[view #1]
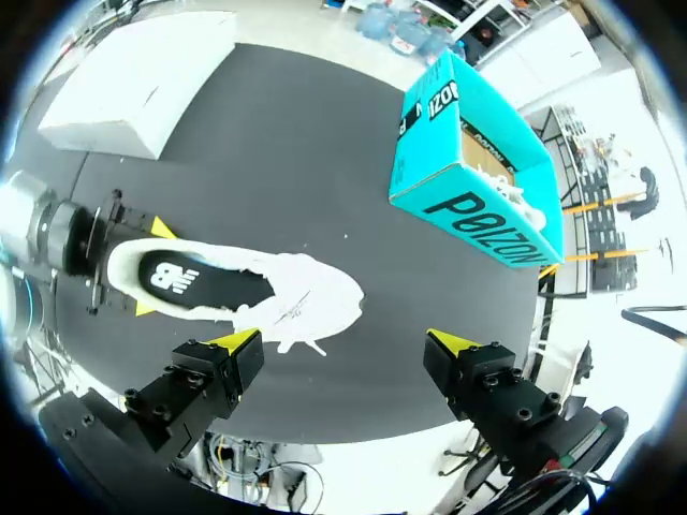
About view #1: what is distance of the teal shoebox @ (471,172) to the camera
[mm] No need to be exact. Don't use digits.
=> two hundred twelve millimetres
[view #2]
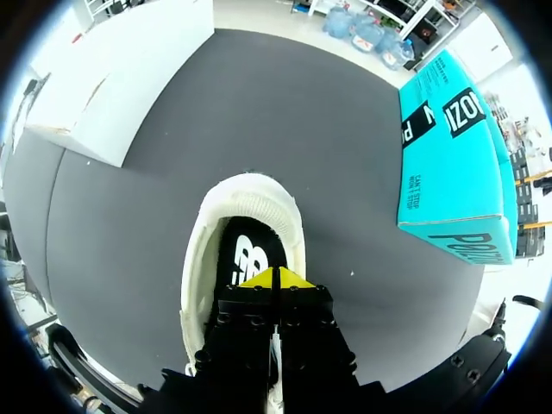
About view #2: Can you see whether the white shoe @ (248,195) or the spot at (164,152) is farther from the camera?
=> the spot at (164,152)
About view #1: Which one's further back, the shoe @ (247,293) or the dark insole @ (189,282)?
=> the shoe
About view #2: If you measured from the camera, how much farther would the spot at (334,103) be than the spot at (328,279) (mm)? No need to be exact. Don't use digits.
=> thirty-four millimetres
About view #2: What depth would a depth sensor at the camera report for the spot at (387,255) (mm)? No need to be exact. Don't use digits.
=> two hundred four millimetres
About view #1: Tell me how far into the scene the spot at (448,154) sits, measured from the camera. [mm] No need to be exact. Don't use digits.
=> two hundred nineteen millimetres
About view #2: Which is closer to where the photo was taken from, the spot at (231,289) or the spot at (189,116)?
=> the spot at (231,289)
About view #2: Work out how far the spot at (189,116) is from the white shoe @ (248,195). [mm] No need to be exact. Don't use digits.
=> one hundred sixty-one millimetres
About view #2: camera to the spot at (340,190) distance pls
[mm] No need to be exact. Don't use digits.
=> two hundred three millimetres
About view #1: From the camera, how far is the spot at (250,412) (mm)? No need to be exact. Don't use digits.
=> two hundred fifty-one millimetres
